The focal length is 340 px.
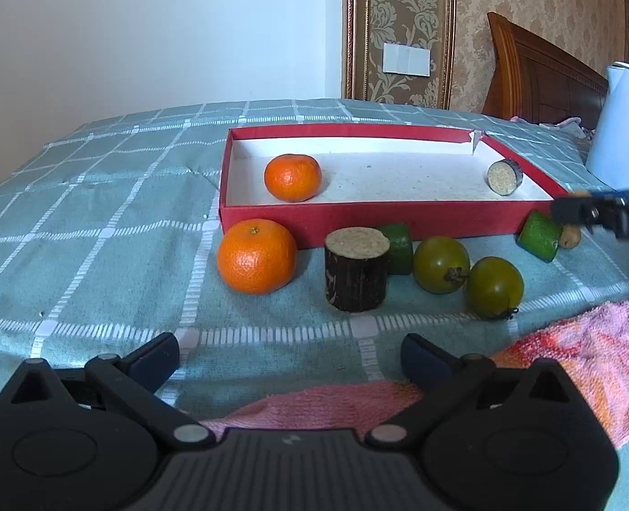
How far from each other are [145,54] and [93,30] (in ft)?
0.541

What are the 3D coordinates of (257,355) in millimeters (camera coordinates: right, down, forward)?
(-27, 47, 154)

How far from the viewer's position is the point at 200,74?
0.753 m

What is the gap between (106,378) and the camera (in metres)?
0.074

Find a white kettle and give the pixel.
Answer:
(623, 126)

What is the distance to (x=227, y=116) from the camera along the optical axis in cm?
50.1

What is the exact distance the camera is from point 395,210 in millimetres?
210

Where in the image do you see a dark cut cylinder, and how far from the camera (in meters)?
[503,176], 0.302 meters

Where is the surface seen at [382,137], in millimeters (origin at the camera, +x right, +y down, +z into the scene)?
(81, -138, 375)

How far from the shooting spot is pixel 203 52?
0.721m

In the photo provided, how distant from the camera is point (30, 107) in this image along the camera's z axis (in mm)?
585

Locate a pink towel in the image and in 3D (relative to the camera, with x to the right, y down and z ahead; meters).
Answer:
(571, 353), at (0.127, 0.047, 0.124)

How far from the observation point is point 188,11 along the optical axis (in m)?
0.644

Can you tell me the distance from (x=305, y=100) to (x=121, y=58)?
0.500 m

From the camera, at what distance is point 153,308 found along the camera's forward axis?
6.74 inches

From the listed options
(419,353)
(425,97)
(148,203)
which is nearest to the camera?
(419,353)

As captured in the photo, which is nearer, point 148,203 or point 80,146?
point 148,203

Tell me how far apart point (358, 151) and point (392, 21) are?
27.16 inches

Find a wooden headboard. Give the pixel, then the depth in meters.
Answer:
[540,72], 1.012 meters

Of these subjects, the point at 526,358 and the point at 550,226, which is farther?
the point at 550,226

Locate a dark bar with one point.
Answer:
[607, 210]

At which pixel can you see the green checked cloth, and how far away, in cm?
(73, 222), 24.4 cm

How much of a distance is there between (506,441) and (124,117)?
2.520ft
